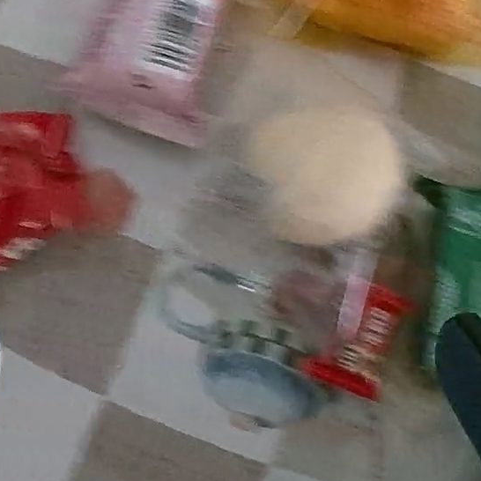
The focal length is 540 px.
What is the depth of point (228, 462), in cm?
17.5
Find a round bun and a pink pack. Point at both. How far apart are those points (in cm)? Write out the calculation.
Round bun: pixel (327, 169), depth ≈ 17.4 cm
Pink pack: pixel (164, 24), depth ≈ 20.5 cm
Offset in the image plane ≈ 8.0 cm
Depth offset = 20.5 - 17.4 = 3.1 cm
Distance = sqrt(offset in the image plane^2 + depth offset^2) = sqrt(8.0^2 + 3.1^2) = 8.6 cm
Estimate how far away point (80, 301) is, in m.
0.20
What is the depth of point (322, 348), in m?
0.19
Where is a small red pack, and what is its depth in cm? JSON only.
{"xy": [362, 341], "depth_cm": 17.4}
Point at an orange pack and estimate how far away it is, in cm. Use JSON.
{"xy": [393, 2], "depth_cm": 20.2}
